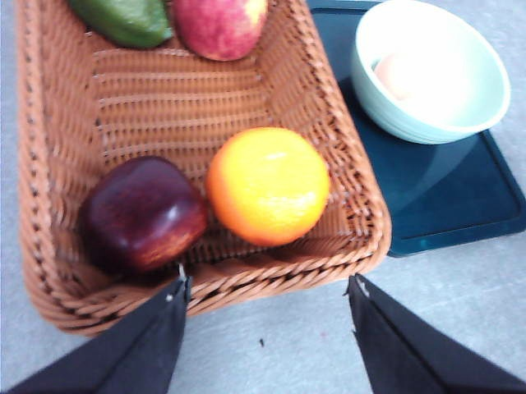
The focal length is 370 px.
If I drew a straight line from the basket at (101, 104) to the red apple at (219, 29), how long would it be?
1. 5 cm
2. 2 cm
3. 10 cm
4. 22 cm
3. 10 cm
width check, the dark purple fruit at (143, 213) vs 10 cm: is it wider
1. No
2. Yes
1. No
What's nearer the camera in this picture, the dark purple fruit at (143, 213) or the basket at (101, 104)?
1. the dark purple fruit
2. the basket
1. the dark purple fruit
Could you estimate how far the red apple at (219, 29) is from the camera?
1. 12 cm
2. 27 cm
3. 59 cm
2. 27 cm
